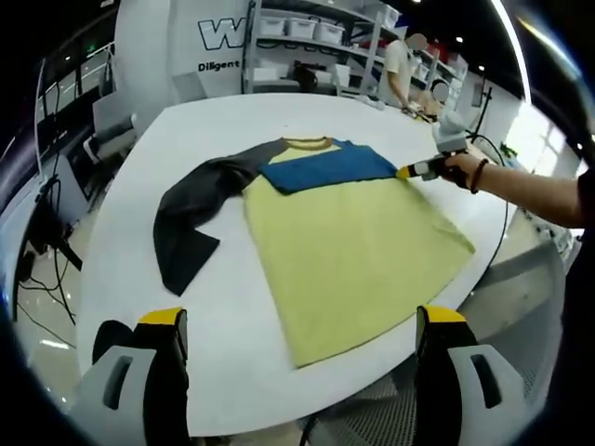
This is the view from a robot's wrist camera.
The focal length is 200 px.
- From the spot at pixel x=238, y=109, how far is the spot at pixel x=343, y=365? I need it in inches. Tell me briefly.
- Around 32.2 inches, point to point.
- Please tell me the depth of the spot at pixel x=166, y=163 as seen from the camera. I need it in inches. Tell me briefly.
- 13.8 inches or so.
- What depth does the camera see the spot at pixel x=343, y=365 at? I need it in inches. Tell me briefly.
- Approximately 6.0 inches.
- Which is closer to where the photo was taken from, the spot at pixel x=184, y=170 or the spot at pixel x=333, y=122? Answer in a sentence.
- That would be the spot at pixel x=184, y=170.
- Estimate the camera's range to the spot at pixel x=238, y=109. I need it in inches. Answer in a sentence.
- I'd estimate 25.6 inches.
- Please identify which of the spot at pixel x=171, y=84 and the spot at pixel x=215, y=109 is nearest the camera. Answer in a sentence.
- The spot at pixel x=215, y=109 is in front.
